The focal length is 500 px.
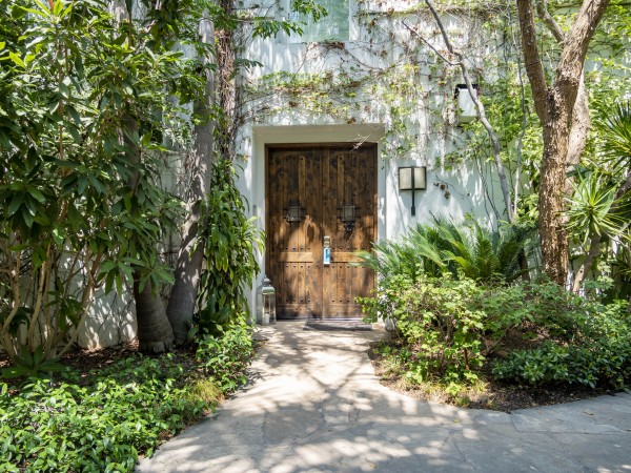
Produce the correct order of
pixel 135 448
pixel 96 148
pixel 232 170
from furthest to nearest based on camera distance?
pixel 232 170 → pixel 96 148 → pixel 135 448

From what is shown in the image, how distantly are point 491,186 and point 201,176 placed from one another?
146 inches

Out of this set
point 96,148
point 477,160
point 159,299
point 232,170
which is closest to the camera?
point 96,148

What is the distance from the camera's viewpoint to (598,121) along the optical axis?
5.70 metres

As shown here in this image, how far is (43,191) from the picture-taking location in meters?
3.26

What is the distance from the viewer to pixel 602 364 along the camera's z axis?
409 centimetres

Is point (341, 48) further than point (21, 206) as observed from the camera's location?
Yes

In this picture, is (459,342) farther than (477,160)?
No

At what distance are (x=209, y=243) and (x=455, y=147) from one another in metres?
3.51

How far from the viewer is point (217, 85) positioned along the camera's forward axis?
20.7 feet

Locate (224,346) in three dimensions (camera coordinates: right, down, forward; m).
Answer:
(-0.79, 0.95, 4.36)

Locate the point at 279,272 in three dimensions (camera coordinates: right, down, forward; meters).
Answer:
(-0.51, 0.51, 7.09)

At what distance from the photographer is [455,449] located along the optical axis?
10.3ft

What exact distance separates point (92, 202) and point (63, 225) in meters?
0.24

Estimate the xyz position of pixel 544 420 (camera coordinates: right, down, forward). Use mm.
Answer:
(1620, 1307, 3566)

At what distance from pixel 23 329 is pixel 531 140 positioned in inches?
238

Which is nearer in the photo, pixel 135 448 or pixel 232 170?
pixel 135 448

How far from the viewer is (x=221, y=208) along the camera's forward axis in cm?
495

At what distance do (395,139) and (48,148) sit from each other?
424 centimetres

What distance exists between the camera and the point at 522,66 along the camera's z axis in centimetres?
644

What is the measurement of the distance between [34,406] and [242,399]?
4.93 ft

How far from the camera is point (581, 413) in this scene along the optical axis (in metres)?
3.69

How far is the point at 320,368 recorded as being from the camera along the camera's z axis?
4.84 m
